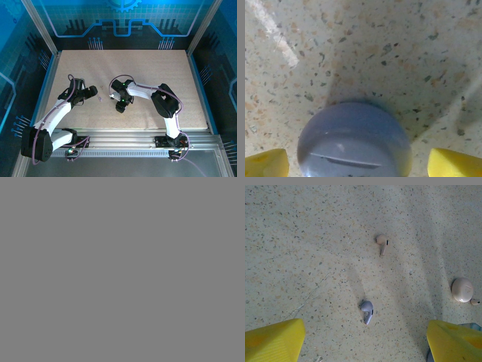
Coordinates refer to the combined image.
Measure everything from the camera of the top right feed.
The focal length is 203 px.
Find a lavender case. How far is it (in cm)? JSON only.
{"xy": [353, 151], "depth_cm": 7.7}
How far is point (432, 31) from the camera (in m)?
0.076
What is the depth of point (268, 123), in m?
0.103
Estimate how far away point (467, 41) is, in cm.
7.6
